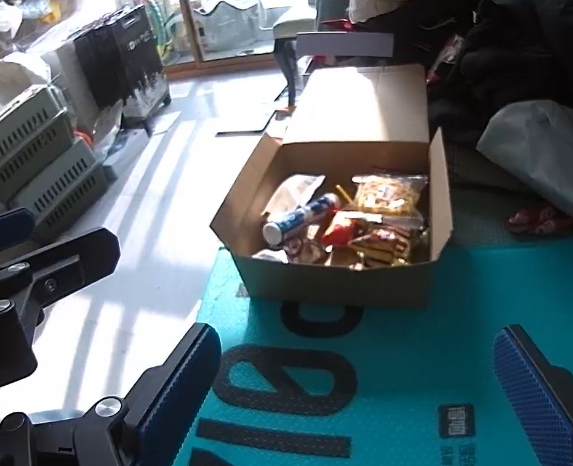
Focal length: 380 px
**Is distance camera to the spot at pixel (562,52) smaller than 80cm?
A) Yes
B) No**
A

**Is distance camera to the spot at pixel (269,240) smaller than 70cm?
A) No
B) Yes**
B

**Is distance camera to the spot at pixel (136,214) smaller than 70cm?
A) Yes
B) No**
B

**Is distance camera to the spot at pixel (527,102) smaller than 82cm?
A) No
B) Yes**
B

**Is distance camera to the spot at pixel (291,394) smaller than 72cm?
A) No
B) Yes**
B

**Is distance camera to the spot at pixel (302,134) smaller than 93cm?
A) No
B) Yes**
B

